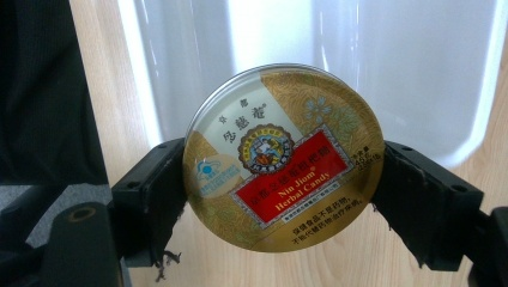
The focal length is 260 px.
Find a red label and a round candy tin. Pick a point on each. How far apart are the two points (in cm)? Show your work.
Red label: pixel (276, 190), depth ≈ 8.7 cm
Round candy tin: pixel (284, 145), depth ≈ 8.2 cm
Gap across the image ≈ 1.5 cm
Depth gap = 8.7 − 8.2 = 0.5 cm
Straight-line distance = √(gap across the image² + depth gap²) = √(1.5² + 0.5²) = 1.6 cm
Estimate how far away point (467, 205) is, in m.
0.07
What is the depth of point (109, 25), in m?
0.23
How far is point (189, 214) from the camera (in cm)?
28.5
